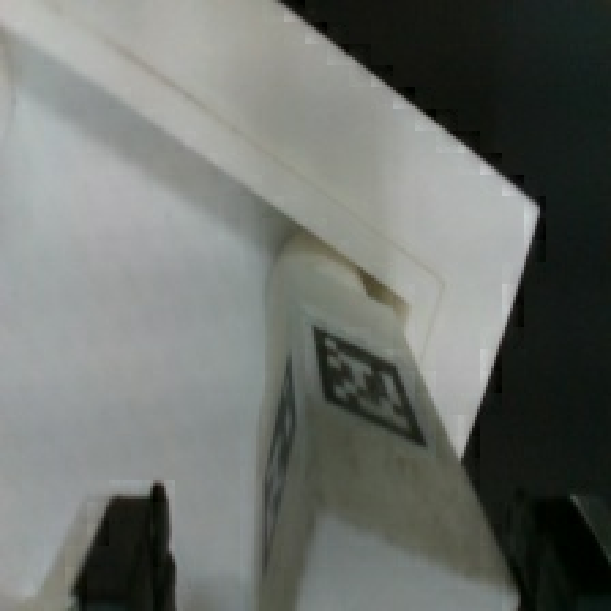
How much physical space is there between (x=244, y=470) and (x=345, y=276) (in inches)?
2.51

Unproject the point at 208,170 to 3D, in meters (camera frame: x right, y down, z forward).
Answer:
(-0.032, -0.023, 0.138)

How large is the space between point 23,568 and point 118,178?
0.309 ft

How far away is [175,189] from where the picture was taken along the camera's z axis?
0.14 m

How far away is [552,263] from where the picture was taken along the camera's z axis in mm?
153

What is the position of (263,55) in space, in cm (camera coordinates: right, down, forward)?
(-1.2, -3.4, 10.7)

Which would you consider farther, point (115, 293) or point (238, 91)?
point (115, 293)

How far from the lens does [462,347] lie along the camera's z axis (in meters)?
0.12

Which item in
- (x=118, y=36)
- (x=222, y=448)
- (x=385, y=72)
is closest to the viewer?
(x=118, y=36)

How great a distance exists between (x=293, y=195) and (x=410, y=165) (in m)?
0.03

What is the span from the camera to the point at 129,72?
0.347 ft

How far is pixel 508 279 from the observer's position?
0.403 feet

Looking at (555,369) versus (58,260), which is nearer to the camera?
(58,260)

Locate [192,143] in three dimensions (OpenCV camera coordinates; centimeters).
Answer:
(-3.0, -2.3, 11.0)

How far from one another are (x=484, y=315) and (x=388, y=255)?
3.0 cm

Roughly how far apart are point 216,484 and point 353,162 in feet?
0.29

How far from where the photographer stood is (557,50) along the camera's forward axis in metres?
0.14

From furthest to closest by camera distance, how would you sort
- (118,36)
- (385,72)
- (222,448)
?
(222,448), (385,72), (118,36)

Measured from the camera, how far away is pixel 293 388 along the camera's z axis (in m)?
0.08

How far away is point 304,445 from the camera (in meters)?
0.07

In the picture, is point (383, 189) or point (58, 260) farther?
point (58, 260)

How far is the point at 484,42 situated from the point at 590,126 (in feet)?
0.14

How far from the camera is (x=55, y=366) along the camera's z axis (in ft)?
0.48
